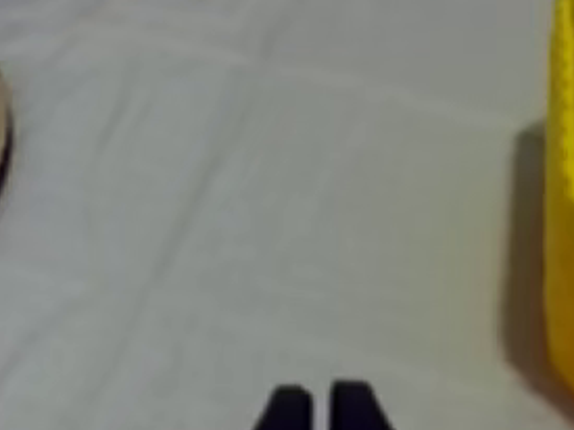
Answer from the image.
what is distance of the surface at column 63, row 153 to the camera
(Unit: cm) Maybe 39.0 centimeters.
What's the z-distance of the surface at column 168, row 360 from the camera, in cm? The camera is 31.1 centimeters from the surface at column 168, row 360.
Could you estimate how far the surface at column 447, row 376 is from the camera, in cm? Approximately 31.6 centimeters.
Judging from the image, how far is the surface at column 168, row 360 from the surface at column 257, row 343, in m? Just about 0.036 meters.
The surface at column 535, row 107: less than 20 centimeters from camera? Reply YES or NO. NO
